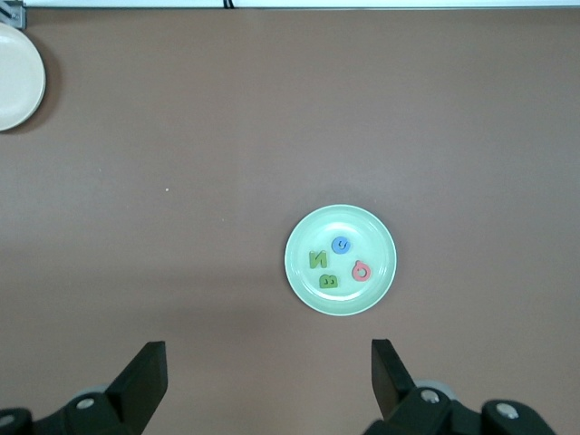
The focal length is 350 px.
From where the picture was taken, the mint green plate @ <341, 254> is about 64 centimeters away.
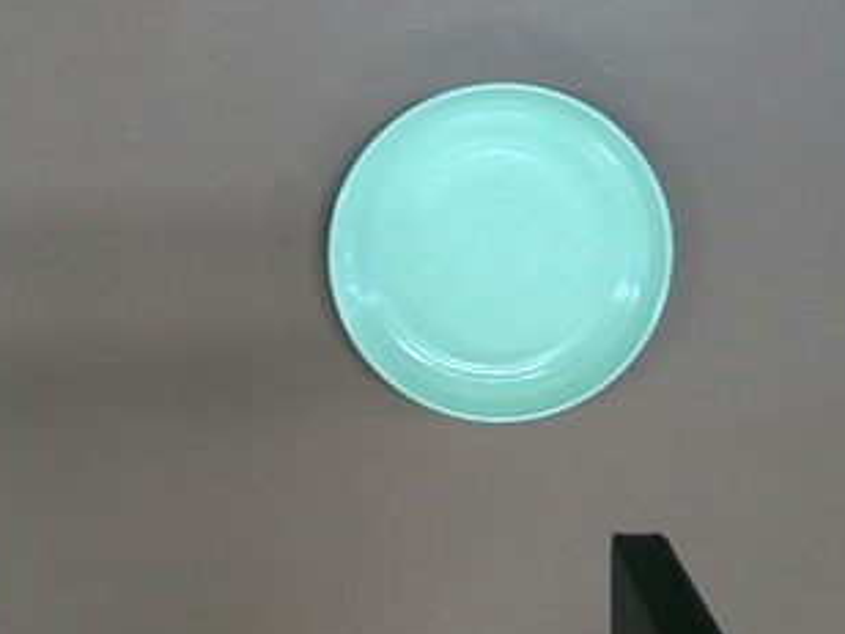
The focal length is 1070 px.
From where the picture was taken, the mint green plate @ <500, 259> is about 64 centimeters away.
